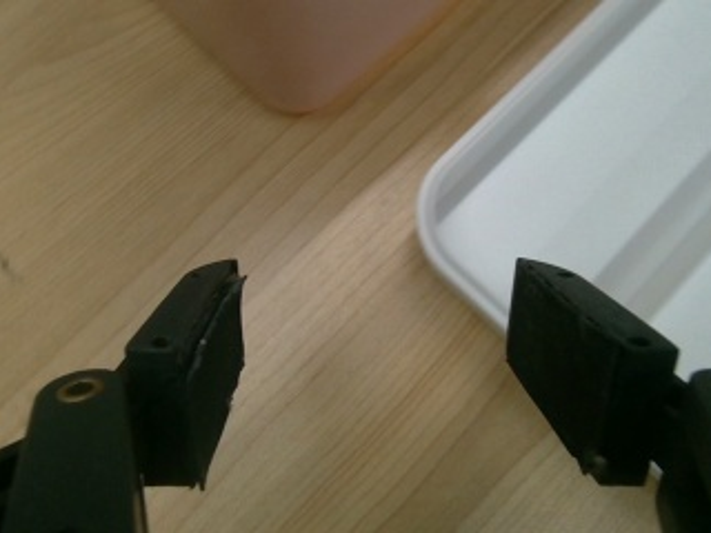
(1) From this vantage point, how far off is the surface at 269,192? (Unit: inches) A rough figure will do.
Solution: 7 inches.
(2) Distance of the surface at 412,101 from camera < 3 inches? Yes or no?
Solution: No.
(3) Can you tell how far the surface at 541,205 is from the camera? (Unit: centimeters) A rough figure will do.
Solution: 18 centimeters.
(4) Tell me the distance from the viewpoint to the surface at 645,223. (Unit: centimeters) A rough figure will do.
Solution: 18 centimeters.
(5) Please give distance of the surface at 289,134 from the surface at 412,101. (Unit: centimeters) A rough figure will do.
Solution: 5 centimeters.
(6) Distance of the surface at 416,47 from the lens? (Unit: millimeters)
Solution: 198 millimeters.
